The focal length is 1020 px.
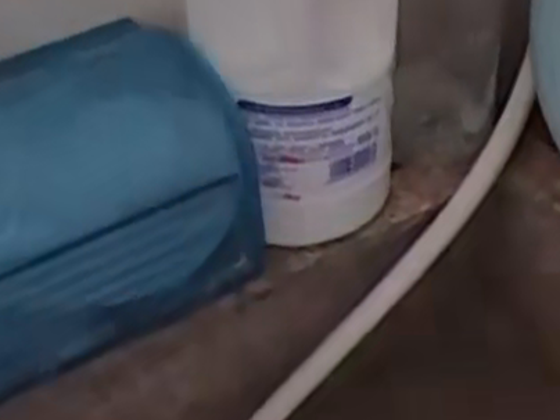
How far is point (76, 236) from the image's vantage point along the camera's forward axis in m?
0.494

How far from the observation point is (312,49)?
55.0cm

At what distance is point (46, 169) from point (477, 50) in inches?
11.22

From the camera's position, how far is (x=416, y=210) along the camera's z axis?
0.636 m

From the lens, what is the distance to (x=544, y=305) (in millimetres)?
710

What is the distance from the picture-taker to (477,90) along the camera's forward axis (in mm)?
655

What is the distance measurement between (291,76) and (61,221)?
15.3 centimetres

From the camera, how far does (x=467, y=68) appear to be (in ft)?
2.123

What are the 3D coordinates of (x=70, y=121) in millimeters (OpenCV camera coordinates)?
(-102, -43, 509)

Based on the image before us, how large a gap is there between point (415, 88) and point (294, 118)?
152 millimetres

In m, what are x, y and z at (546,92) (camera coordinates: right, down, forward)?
(0.161, -0.071, 0.620)

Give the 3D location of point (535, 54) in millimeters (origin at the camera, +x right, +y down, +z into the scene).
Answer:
(154, -93, 620)

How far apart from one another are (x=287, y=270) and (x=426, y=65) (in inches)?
6.45

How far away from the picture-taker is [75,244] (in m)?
0.494

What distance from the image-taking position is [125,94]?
52.0 centimetres

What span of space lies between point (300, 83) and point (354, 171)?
2.24 inches

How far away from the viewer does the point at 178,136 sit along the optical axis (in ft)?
1.701

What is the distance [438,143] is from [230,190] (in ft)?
0.578
